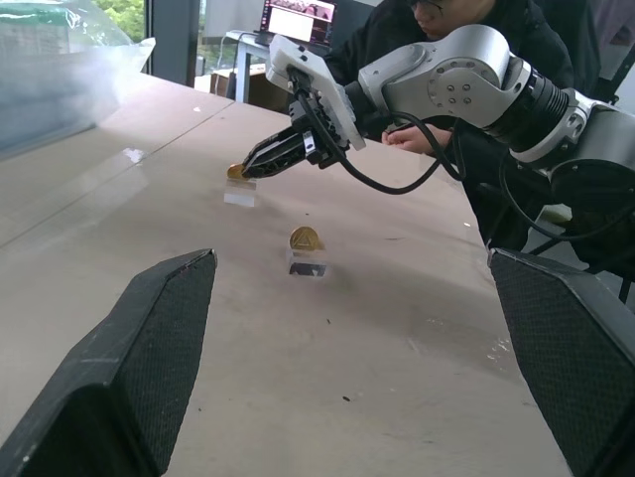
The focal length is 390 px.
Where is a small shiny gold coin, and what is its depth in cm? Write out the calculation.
Location: (305, 238)
Endpoints: (290, 238), (318, 238)
Apparent size = 318 - 290 = 28 px
Physical size ≈ 2.3 cm
Distance = focal length * physical size / apparent size = 390 * 2.3 / 28 = 32.0 cm
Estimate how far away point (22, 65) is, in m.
0.34
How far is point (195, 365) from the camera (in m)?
0.09
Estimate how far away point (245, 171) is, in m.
0.35
